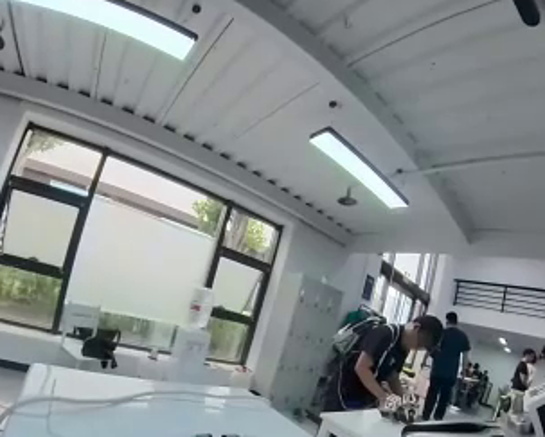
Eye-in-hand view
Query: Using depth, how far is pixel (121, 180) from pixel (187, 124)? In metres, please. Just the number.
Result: 1.01
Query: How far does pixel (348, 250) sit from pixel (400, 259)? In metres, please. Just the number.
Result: 1.41
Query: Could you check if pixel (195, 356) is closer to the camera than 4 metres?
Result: Yes
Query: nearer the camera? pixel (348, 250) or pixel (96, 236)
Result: pixel (96, 236)
